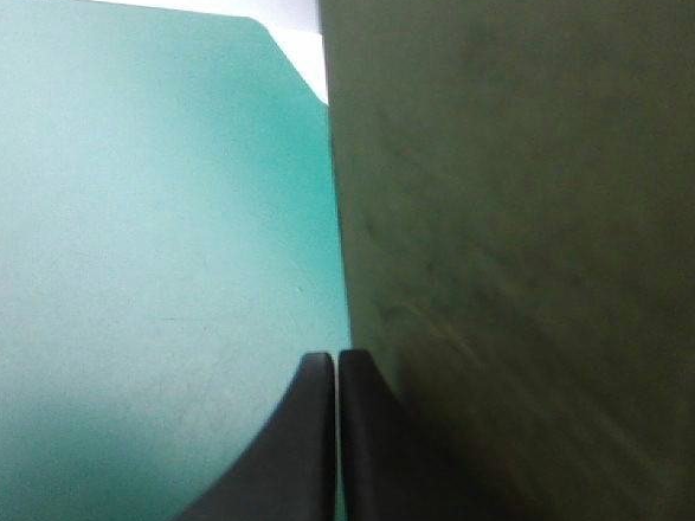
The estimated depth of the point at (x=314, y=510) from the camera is 6.7 cm.
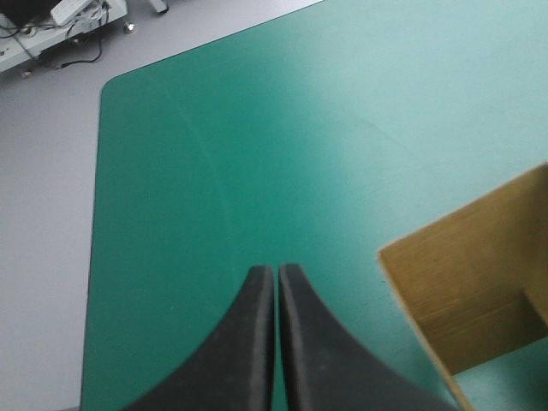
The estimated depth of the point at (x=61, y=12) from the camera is 224.1 cm.
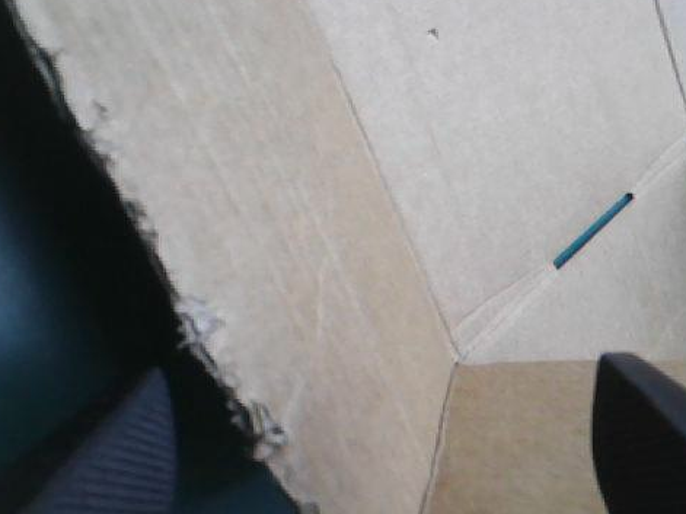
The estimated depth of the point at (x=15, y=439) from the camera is 15.0 cm.
